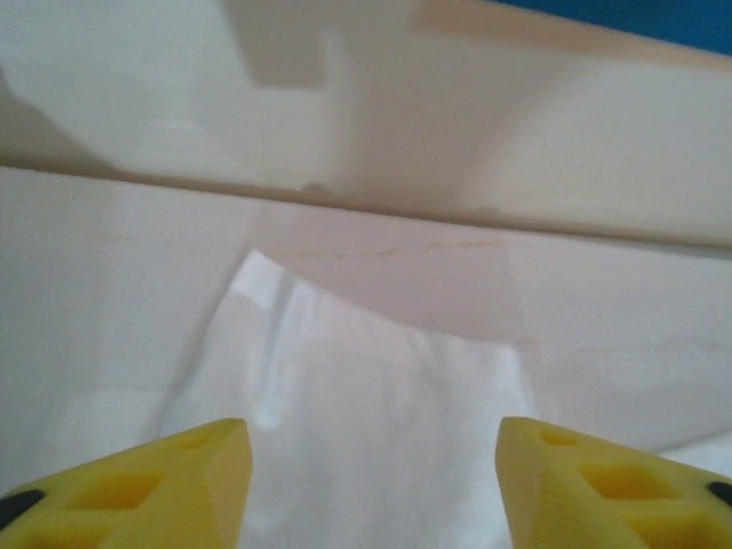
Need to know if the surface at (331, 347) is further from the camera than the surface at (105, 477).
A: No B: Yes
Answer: B: Yes
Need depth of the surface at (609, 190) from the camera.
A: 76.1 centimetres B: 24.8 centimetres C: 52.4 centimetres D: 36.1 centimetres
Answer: B: 24.8 centimetres
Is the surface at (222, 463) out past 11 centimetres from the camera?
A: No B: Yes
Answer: A: No
